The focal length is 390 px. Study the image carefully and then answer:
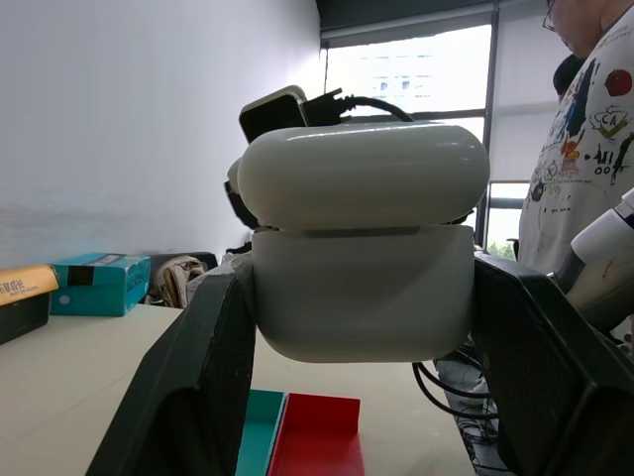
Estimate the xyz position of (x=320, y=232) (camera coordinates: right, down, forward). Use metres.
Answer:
(0.002, -0.002, 0.088)

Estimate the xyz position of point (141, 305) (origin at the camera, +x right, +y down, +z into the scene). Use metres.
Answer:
(-0.392, 0.146, 0.898)

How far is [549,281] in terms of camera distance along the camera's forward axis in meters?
0.074

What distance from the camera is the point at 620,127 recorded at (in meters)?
0.572

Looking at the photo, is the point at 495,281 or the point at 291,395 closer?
the point at 495,281

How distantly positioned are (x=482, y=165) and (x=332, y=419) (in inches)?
14.32

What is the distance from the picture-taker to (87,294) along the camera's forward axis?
0.791 meters

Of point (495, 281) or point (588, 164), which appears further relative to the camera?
point (588, 164)

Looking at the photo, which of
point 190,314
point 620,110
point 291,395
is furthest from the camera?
point 620,110

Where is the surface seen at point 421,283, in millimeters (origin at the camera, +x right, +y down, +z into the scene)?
(24, 9, 85)

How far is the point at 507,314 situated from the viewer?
0.248 ft

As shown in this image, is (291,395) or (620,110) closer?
(291,395)

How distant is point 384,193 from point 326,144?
0.015m

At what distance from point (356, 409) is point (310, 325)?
33.5 centimetres

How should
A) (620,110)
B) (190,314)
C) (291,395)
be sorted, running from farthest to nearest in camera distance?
1. (620,110)
2. (291,395)
3. (190,314)

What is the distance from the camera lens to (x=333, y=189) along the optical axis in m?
0.077

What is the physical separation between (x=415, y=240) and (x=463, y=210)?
1.2 cm

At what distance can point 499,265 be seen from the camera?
0.084 meters

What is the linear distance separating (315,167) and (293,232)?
0.018 m

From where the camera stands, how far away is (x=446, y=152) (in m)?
0.075

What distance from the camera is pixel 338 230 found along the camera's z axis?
0.088 metres

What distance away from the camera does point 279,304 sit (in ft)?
0.295

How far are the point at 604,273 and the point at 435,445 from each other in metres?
0.228
